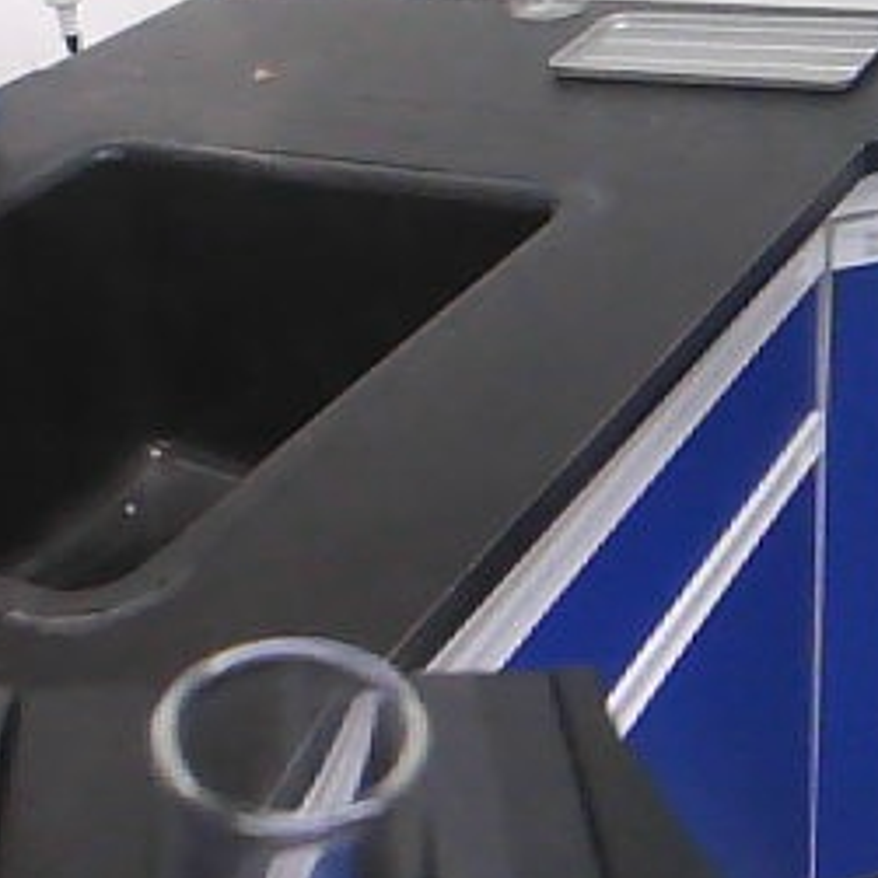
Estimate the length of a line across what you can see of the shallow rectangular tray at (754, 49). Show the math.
True size ~ 23.6 cm
Edges: (569, 42), (876, 54)
Size in pixels = sqrt((876 - 569)**2 + (54 - 42)**2) = 307 px
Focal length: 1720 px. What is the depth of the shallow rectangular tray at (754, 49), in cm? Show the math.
Depth = focal length * true size / size in pixels = 1720 * 23.6 / 307 = 132.2 cm
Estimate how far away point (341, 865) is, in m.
0.095
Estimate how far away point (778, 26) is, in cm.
136.3
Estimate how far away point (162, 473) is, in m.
1.381
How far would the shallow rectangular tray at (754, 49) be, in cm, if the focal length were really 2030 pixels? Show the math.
Depth = focal length * true size / size in pixels = 2030 * 23.6 / 307 = 156.1 cm
